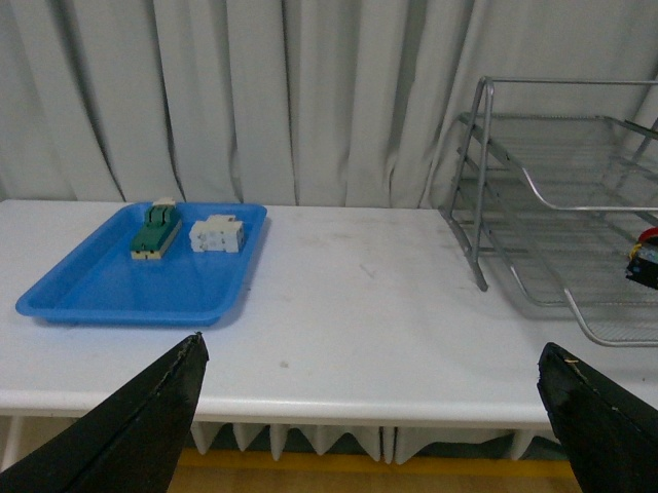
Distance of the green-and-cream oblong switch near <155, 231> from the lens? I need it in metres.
Depth: 0.651 m.
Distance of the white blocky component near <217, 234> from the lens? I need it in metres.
Depth: 0.637 m.
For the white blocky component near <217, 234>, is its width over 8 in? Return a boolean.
false
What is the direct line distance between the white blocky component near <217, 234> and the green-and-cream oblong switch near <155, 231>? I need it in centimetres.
About 10.3 cm apart.
